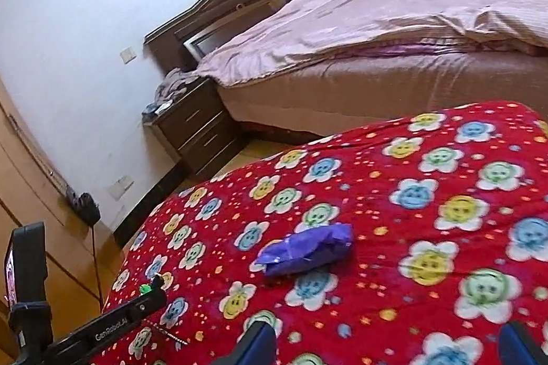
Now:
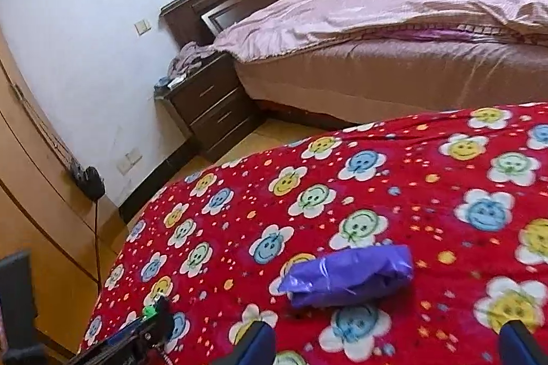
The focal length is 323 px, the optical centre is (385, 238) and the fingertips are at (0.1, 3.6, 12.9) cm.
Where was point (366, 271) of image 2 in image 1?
[316, 242]
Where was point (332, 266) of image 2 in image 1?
[293, 242]
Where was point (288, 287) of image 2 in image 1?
[262, 261]
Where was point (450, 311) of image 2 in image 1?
[381, 268]
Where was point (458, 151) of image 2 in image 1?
[397, 151]
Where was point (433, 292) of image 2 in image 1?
[369, 257]
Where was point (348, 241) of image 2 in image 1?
[308, 227]
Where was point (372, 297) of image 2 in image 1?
[323, 263]
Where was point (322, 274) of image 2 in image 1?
[286, 249]
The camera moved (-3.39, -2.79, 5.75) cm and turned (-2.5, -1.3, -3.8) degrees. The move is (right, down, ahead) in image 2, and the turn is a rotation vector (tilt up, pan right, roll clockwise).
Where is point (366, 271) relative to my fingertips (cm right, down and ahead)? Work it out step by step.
Match in image 1: (316, 242)
Lens distortion: small
Without the rotation = (316, 242) rotated by (2.5, 1.3, 3.8) degrees = (324, 224)
Disparity in y = 224 − 271 = -47 px
Pixels from centre = 224 − 238 = -14 px
Depth = (focal length × move down − pixels from centre × move ahead) / disparity = (323 × (-2.79) − (-14) × 5.75) / (-47) = (-901.17 − (-80.5)) / (-47) = -820.67 / (-47) = 17.5 cm
Right of the camera = (x − centre x) × depth / focal length = (366 − 385) × 17.5 / 323 = -1.0 cm
Down from the camera = (y − centre y) × depth / focal length = (271 − 238) × 17.5 / 323 = 1.8 cm
From the fingertips = (right, down, depth) − fingertips = (-1.0, 1.8, 17.5) − (0.1, 3.6, 12.9) = (-1.1, -1.8, 4.6) cm
Between the fingers? no
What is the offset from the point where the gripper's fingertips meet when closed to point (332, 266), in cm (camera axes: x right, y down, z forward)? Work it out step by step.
Match in image 1: (293, 242)
Lens distortion: small
Without the rotation = (293, 242) rotated by (2.5, 1.3, 3.8) degrees = (301, 222)
Disparity in y = 222 − 266 = -44 px
Pixels from centre = 222 − 238 = -16 px
Depth = (focal length × move down − pixels from centre × move ahead) / disparity = (323 × (-2.79) − (-16) × 5.75) / (-44) = (-901.17 − (-92)) / (-44) = -809.17 / (-44) = 18.4 cm
Right of the camera = (x − centre x) × depth / focal length = (332 − 385) × 18.4 / 323 = -3.0 cm
Down from the camera = (y − centre y) × depth / focal length = (266 − 238) × 18.4 / 323 = 1.6 cm
From the fingertips = (right, down, depth) − fingertips = (-3.0, 1.6, 18.4) − (0.1, 3.6, 12.9) = (-3.1, -2.0, 5.5) cm
Between the fingers? no
